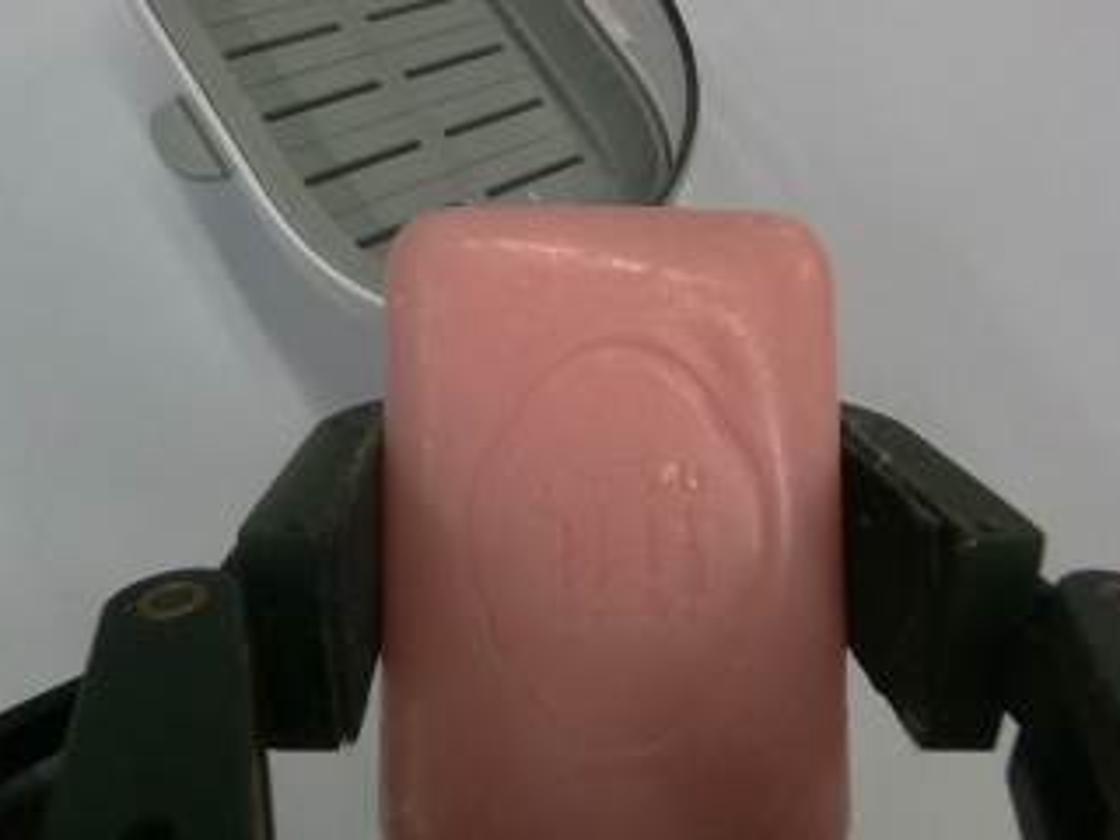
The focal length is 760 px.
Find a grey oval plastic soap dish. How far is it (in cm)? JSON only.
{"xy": [554, 92], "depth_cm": 17.9}
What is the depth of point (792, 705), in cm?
7.4
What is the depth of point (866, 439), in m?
0.081
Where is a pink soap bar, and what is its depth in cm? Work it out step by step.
Location: (617, 642)
Edge pixels: (386, 523), (838, 523)
Apparent size = 838 − 386 = 452 px
Actual size ≈ 4.6 cm
Distance = focal length × actual size ÷ apparent size = 760 × 4.6 ÷ 452 = 7.7 cm
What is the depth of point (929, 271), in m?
0.191
